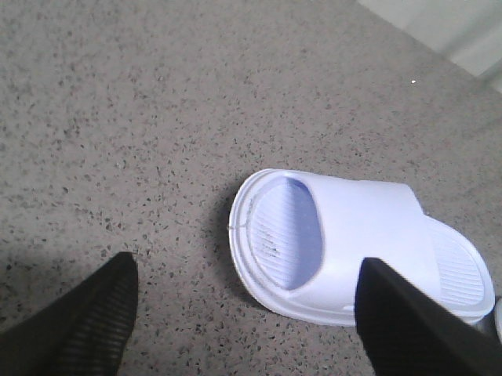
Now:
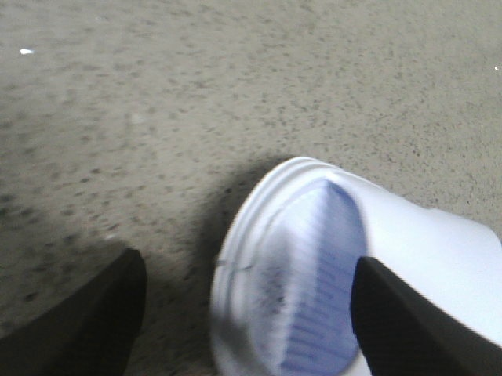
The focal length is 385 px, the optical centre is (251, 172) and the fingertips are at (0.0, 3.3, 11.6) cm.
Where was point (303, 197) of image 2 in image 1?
[273, 189]
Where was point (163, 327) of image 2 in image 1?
[209, 280]
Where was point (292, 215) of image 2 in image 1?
[266, 198]
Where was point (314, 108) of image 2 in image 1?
[271, 140]
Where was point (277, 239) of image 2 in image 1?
[260, 212]
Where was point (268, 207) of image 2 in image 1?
[249, 194]
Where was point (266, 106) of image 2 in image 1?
[238, 146]
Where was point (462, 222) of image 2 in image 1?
[385, 184]
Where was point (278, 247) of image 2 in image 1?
[263, 217]
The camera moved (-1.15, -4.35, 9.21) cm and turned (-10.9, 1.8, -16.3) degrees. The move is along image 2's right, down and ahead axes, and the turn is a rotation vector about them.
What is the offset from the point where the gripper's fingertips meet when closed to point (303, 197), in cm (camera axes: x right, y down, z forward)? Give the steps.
Match in image 1: (273, 189)
Lens distortion: small
With the camera's turn undone = (273, 189) rotated by (10.9, -1.8, 16.3) degrees = (266, 120)
Parallax in y = 120 − 197 = -77 px
Pixels from centre = 120 − 172 = -52 px
Depth = (focal length × move down − pixels from centre × move ahead) / parallax = (385 × (-4.35) − (-52) × 9.21) / (-77) = (-1674.75 − (-478.92)) / (-77) = -1195.83 / (-77) = 15.5 cm
Right of the camera = (x − centre x) × depth / focal length = (303 − 251) × 15.5 / 385 = 2.1 cm
Down from the camera = (y − centre y) × depth / focal length = (197 − 172) × 15.5 / 385 = 1.0 cm
Offset = (right, down, depth) − fingertips = (2.1, 1.0, 15.5) − (0.0, 3.3, 11.6) = (2.1, -2.3, 3.9) cm
Between the fingers? no
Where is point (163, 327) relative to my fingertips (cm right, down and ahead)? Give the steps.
Match in image 1: (209, 280)
Lens distortion: small
With the camera's turn undone = (209, 280) rotated by (10.9, -1.8, 16.3) degrees = (181, 188)
Parallax in y = 188 − 327 = -139 px
Pixels from centre = 188 − 172 = 16 px
Depth = (focal length × move down − pixels from centre × move ahead) / parallax = (385 × (-4.35) − 16 × 9.21) / (-139) = (-1674.75 − 147.36) / (-139) = -1822.11 / (-139) = 13.1 cm
Right of the camera = (x − centre x) × depth / focal length = (163 − 251) × 13.1 / 385 = -3.0 cm
Down from the camera = (y − centre y) × depth / focal length = (327 − 172) × 13.1 / 385 = 5.3 cm
Offset = (right, down, depth) − fingertips = (-3.0, 5.3, 13.1) − (0.0, 3.3, 11.6) = (-3.0, 2.0, 1.5) cm
Between the fingers? no
